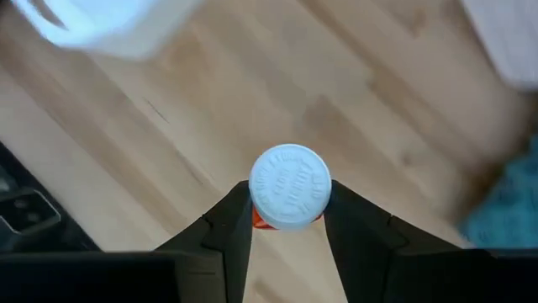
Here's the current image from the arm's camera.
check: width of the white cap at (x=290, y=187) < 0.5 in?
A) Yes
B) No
B) No
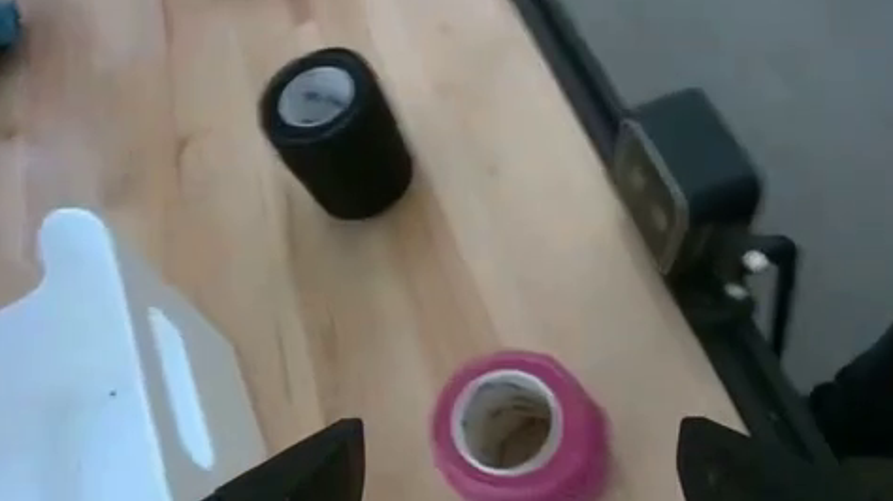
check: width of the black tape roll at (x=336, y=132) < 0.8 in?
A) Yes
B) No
B) No
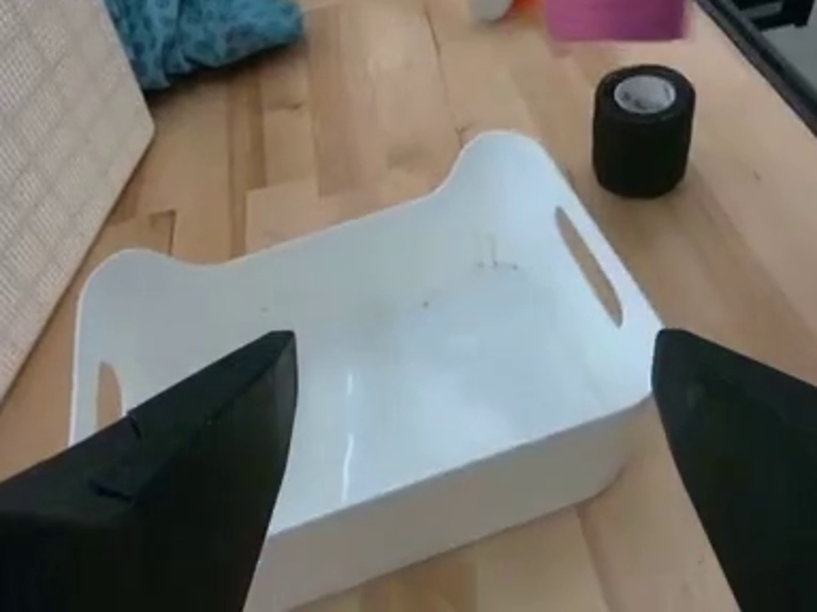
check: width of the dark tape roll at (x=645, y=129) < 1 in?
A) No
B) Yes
A) No
